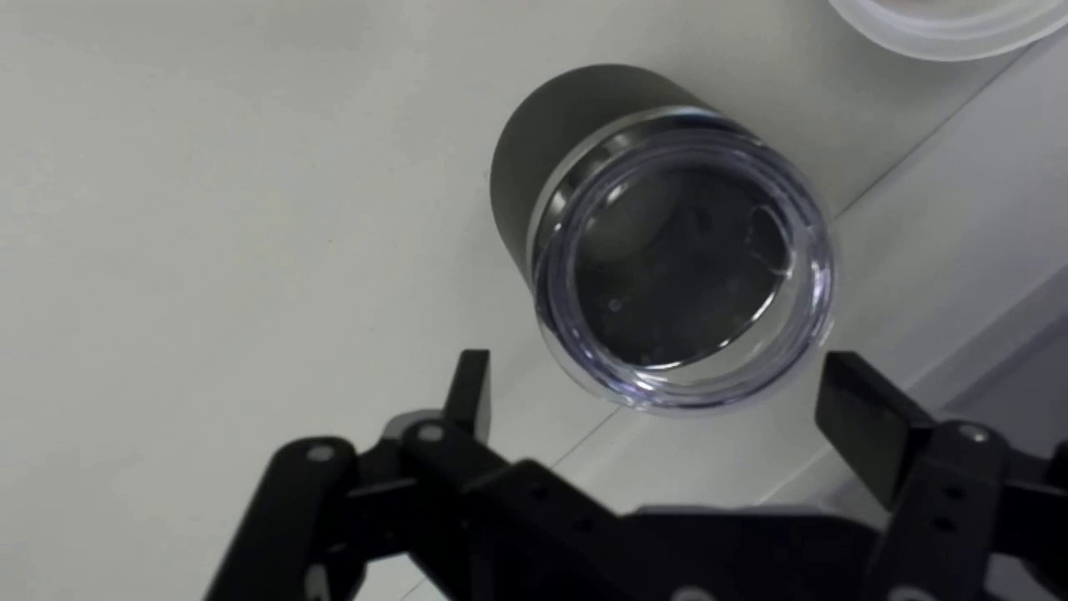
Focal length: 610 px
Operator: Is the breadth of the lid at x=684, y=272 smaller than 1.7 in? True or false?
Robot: false
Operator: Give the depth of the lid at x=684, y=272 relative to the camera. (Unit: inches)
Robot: 7.5
